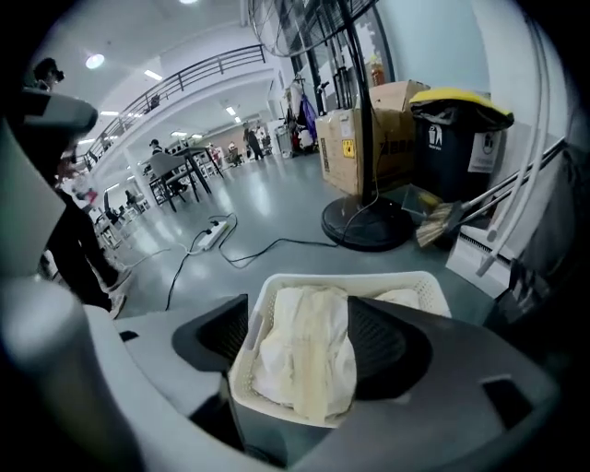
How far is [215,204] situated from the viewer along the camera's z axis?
52.62 inches

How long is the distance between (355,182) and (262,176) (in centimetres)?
146.2

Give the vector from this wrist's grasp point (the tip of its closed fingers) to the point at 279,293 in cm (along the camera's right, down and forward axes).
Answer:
(-3.6, 8.6, 18.3)

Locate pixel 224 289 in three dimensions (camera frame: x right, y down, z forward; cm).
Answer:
(-28.8, 22.5, 47.7)

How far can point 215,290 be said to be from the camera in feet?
1.562

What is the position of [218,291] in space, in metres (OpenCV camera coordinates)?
(-0.315, 0.238, 0.471)

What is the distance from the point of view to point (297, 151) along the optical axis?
9.196 ft

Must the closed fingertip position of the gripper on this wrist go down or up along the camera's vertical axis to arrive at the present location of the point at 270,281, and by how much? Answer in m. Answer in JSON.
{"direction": "down", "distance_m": 0.061}

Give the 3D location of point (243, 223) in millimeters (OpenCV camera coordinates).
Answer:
(-350, -45, 845)

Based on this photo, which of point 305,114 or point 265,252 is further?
point 305,114

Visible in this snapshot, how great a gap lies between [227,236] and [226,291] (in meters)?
0.387

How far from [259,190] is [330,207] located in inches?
34.81

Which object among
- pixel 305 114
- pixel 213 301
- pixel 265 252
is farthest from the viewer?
pixel 305 114

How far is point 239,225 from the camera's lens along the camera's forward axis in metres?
0.841

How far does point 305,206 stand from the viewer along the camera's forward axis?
2.792ft

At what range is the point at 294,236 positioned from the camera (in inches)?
25.28

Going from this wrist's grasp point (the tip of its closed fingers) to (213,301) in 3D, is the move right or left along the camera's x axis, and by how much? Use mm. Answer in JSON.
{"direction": "left", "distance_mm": 312}

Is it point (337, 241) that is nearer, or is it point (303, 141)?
point (337, 241)

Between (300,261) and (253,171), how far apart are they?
241.9cm

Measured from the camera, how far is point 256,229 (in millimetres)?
759

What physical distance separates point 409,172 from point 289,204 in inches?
34.79

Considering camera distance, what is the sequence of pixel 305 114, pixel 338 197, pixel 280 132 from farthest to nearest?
pixel 280 132, pixel 305 114, pixel 338 197

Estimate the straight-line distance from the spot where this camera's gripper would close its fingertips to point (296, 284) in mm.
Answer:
206

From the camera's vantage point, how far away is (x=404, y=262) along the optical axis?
1.347 feet

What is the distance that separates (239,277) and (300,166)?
173.5 cm

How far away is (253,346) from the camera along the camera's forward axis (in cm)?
22.4

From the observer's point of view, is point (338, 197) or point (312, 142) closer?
point (338, 197)
